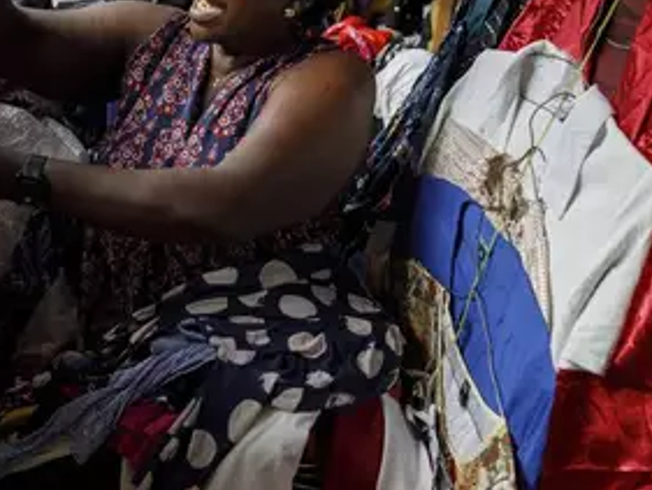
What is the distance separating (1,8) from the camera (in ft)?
5.15

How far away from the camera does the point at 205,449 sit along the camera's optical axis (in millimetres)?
1291

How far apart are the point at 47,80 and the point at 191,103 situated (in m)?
0.33

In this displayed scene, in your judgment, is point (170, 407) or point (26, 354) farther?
point (26, 354)

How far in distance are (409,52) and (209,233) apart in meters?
1.28

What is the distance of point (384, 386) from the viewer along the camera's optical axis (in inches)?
55.8

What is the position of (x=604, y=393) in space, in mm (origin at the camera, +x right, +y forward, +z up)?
(386, 1331, -205)

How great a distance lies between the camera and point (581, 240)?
55.5 inches

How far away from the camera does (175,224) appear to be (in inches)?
53.9

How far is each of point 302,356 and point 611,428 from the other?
442 mm

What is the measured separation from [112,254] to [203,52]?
38cm

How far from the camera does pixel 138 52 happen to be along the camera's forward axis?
1.71 meters

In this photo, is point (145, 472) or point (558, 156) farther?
point (558, 156)

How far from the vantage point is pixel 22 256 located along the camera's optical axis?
174 cm

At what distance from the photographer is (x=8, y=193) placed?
1276 millimetres

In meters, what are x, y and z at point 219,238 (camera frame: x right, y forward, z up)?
(-0.16, 1.42, 0.01)

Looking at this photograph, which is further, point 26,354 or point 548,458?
point 26,354

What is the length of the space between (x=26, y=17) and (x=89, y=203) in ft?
1.60

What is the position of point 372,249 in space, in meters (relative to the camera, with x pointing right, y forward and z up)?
(0.09, 1.84, -0.01)

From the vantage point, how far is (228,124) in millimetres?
1496

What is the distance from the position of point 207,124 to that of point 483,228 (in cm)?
49
